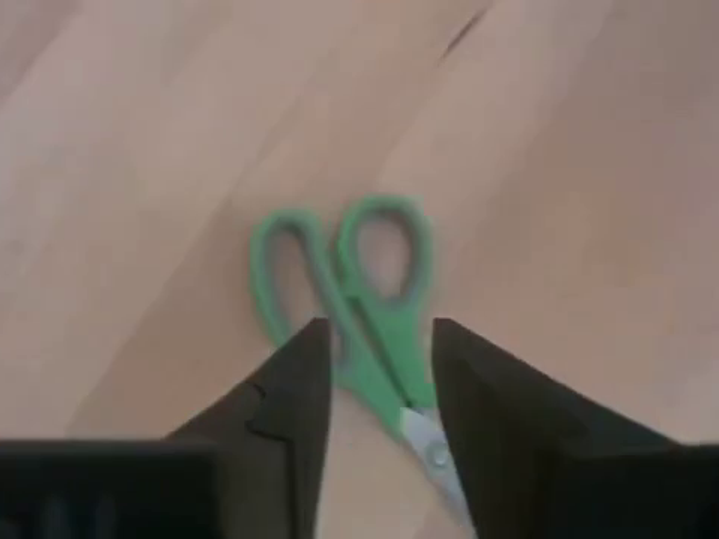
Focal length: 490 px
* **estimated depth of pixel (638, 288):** 22 centimeters
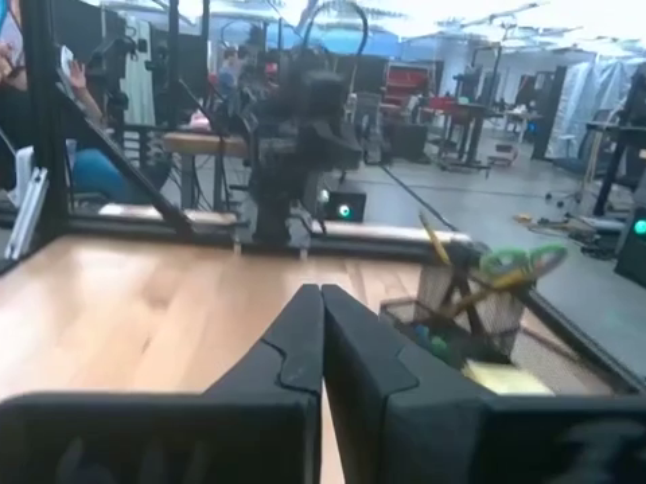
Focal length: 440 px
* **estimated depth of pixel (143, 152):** 201 centimeters
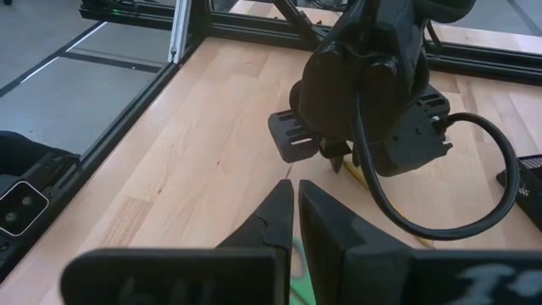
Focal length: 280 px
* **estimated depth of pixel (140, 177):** 33 centimeters
